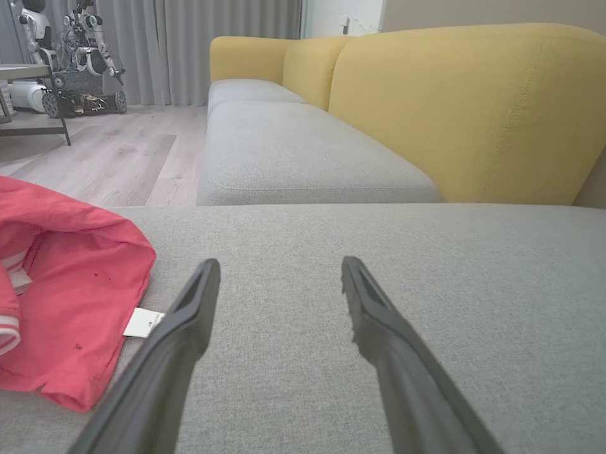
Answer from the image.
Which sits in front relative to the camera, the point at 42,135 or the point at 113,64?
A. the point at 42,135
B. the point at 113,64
A
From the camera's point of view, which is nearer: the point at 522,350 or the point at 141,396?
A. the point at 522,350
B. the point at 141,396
B
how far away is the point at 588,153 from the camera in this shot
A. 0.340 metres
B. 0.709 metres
B
